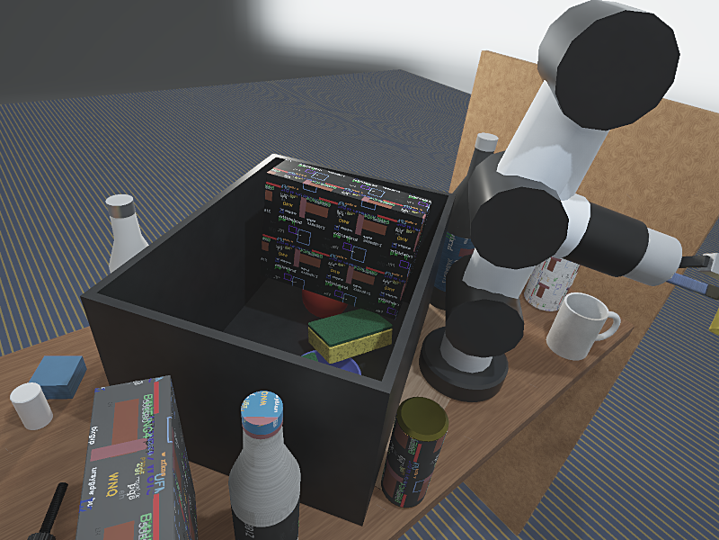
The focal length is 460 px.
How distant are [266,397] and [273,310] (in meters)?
0.42

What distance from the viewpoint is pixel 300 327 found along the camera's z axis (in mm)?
734

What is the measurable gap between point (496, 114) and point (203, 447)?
0.85 m

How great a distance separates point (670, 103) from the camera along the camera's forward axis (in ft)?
2.42

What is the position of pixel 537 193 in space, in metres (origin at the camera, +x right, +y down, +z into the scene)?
(0.175, -0.075, 0.451)

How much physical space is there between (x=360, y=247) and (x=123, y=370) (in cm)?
31.0

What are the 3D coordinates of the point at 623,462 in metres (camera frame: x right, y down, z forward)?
(0.925, 0.673, 1.606)

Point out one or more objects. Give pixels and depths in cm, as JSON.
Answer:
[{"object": "sponge", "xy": [349, 335], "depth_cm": 63.4}, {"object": "bottle", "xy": [264, 475], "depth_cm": 35.5}, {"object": "bolt", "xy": [50, 515], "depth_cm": 46.1}, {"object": "cylinder", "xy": [31, 406], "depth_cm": 53.0}]

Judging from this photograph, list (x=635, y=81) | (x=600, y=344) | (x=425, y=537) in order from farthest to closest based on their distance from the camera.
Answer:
1. (x=425, y=537)
2. (x=600, y=344)
3. (x=635, y=81)

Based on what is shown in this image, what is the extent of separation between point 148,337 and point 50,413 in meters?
0.25

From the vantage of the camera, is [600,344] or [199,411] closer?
[199,411]

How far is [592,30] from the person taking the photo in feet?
1.25

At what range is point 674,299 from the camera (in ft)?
8.05

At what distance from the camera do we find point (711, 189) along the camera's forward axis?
0.73 meters

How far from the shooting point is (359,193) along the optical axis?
1.933 feet

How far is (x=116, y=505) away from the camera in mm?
304

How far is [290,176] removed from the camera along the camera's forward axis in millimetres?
596

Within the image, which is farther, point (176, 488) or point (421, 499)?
point (421, 499)
